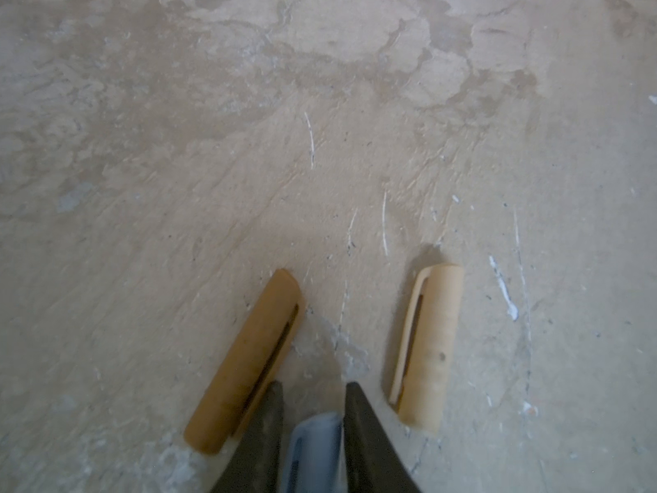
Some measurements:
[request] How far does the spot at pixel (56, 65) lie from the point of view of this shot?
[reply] Close to 4.5 in.
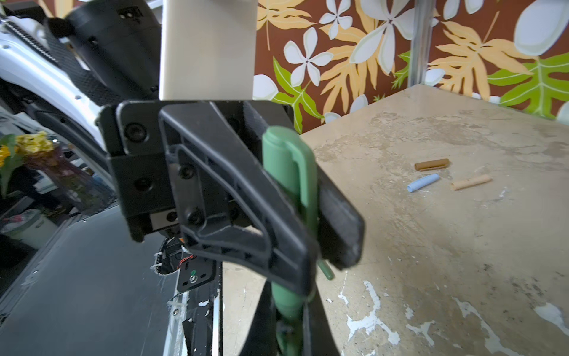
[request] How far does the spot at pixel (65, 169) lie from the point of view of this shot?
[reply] Close to 24.0 in.
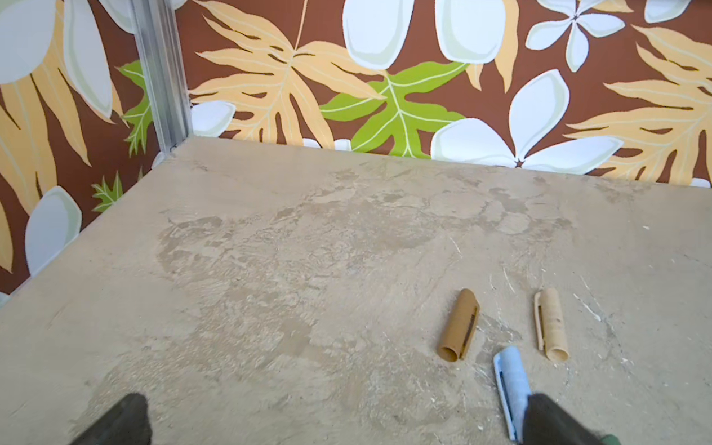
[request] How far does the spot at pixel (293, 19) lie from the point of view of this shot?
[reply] Close to 17.5 in.
